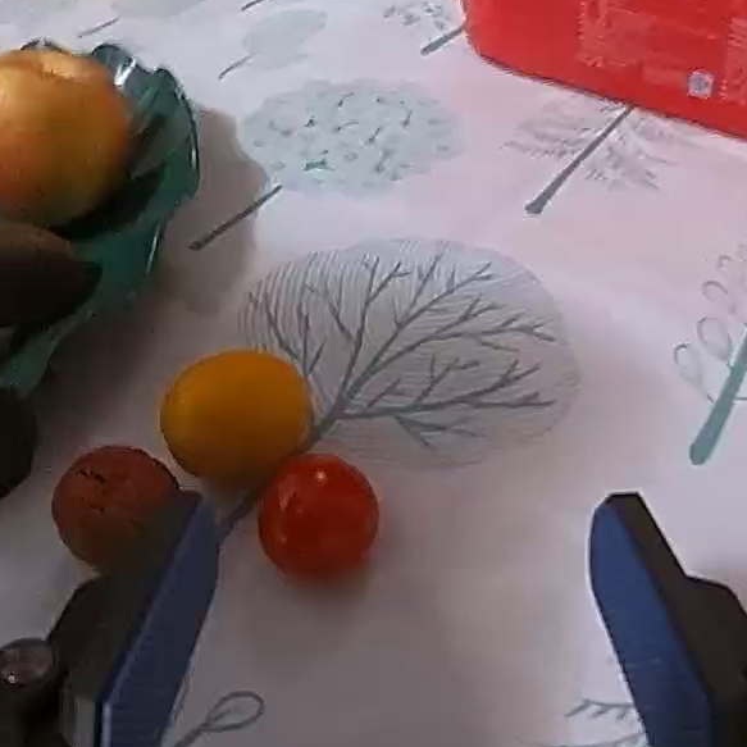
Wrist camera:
<question>How far away does the red tomato near (318, 517) sit from the point where this was shot?</question>
<answer>0.162m</answer>
<question>need width of the red tomato near (318, 517)</question>
<answer>0.026m</answer>
